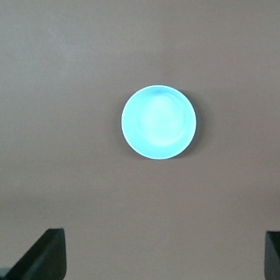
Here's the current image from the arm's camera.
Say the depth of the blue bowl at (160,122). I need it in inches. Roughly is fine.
23 inches

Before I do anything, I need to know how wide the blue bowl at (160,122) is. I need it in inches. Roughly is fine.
5 inches

